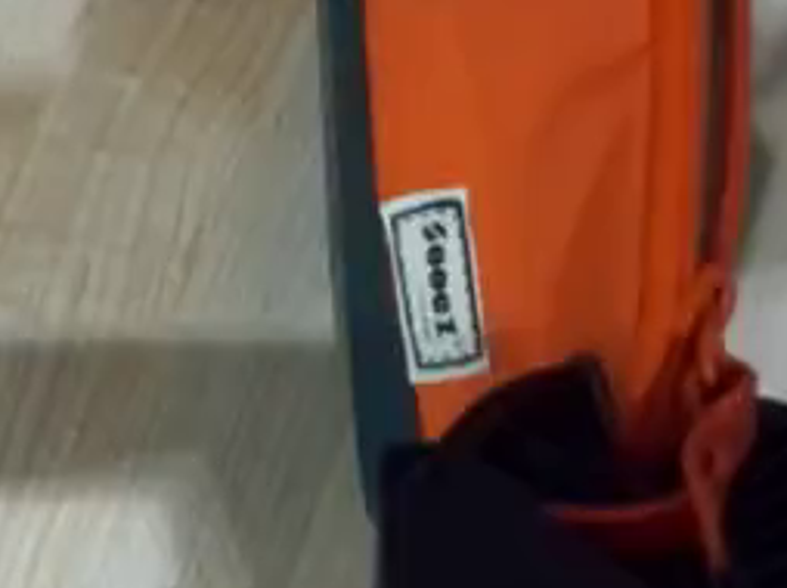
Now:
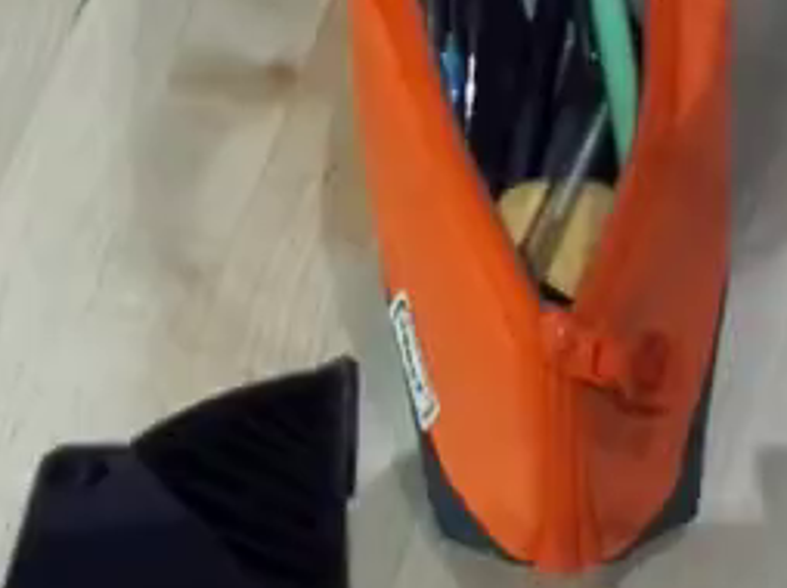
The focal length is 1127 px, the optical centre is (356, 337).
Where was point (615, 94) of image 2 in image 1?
out of view
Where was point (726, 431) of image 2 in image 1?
hidden
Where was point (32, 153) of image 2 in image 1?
out of view
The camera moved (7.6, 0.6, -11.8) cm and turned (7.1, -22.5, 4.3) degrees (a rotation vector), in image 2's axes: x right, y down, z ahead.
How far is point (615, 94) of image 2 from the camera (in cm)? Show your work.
In image 1: out of view, so can't triangulate
Estimated depth ≈ 33.3 cm
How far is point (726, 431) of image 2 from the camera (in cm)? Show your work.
In image 1: hidden, so can't triangulate
Estimated depth ≈ 34.4 cm
